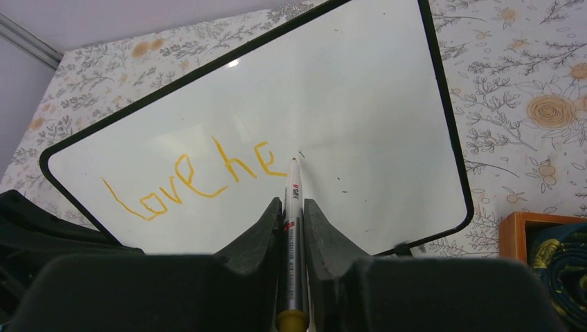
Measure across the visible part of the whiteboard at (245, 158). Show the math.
True size ≈ 30.1 cm
Edge pixels: (80, 208), (447, 99)
Apparent size = √((447 - 80)² + (208 - 99)²) = 383 px
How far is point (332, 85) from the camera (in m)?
0.195
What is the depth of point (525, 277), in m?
0.033
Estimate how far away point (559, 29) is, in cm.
33.0
